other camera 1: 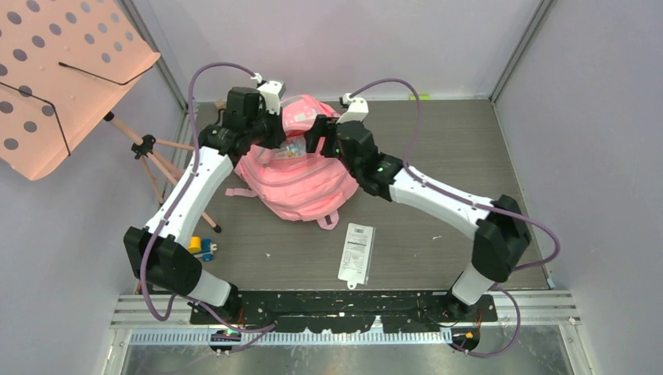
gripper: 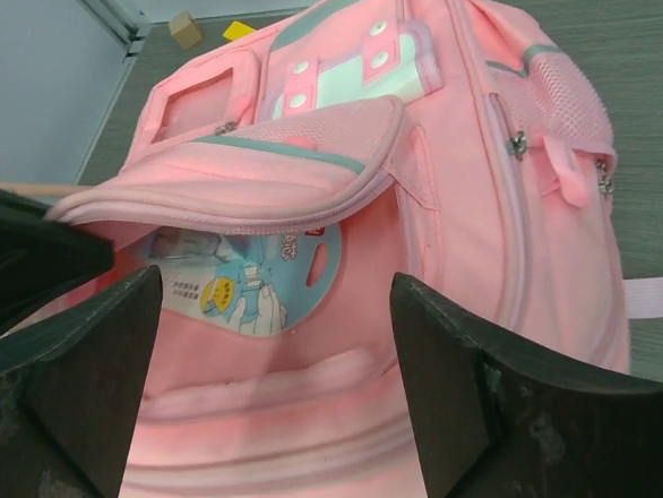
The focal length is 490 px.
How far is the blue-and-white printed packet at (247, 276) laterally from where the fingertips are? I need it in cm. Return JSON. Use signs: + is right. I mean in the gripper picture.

{"right_cm": -1.5}

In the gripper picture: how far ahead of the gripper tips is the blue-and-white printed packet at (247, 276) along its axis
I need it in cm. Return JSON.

{"value_cm": 5.7}

